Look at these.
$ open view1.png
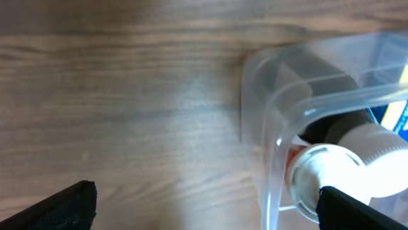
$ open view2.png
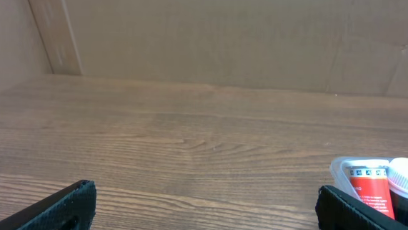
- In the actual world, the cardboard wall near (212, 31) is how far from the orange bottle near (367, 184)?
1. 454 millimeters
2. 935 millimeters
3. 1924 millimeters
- 1
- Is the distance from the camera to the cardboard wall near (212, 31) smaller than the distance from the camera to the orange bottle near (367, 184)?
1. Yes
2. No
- 2
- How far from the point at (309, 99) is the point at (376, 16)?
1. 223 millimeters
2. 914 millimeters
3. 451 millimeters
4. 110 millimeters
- 1
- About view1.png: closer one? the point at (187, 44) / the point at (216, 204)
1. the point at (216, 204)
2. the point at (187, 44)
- 2
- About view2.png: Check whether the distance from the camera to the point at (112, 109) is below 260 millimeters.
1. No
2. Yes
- 1
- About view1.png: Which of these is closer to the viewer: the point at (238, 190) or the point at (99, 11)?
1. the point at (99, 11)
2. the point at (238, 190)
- 1
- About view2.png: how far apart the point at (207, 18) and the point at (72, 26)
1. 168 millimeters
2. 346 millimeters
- 2
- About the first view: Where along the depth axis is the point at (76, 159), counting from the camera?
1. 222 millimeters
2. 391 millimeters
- 1
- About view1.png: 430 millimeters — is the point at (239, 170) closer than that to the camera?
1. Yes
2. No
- 1
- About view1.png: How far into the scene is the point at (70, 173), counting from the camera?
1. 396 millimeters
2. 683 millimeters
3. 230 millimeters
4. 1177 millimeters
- 3
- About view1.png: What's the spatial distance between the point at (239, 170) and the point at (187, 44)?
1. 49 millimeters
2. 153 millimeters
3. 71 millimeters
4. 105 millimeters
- 2
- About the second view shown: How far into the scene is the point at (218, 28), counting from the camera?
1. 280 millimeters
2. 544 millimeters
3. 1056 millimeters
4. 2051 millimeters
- 2
